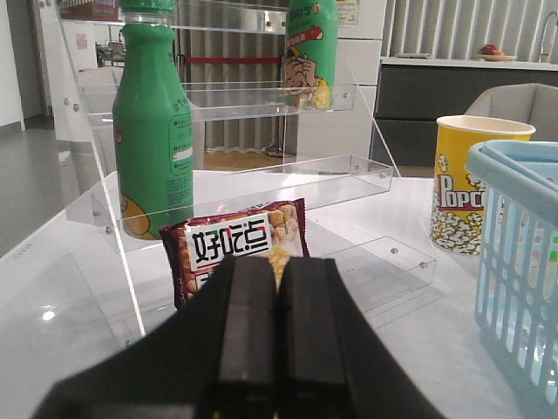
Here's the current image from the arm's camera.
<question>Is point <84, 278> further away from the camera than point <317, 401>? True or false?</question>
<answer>true</answer>
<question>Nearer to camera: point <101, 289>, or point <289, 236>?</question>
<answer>point <289, 236></answer>
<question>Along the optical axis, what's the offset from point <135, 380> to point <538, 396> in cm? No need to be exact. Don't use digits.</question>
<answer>twenty-six centimetres</answer>
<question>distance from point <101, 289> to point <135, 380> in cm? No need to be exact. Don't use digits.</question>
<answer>forty-seven centimetres</answer>
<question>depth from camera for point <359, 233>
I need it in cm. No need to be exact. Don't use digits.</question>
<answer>sixty-six centimetres</answer>
